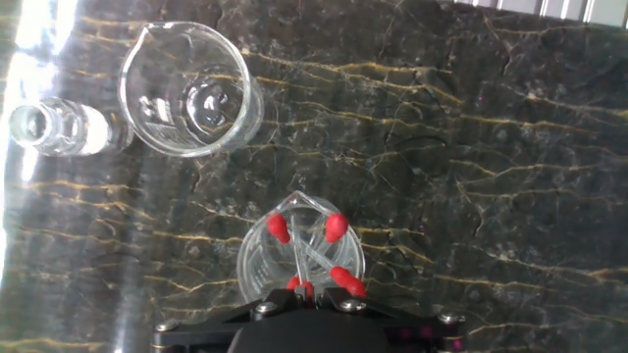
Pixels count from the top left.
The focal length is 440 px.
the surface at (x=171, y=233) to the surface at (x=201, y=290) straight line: 5.8 centimeters
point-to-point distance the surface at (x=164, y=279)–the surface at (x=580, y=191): 37.8 centimeters
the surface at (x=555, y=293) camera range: 39.8 centimeters
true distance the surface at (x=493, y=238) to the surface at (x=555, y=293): 7.6 centimeters
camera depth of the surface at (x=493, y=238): 39.5 centimeters
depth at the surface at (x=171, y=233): 39.6 centimeters
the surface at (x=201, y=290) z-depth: 39.9 centimeters
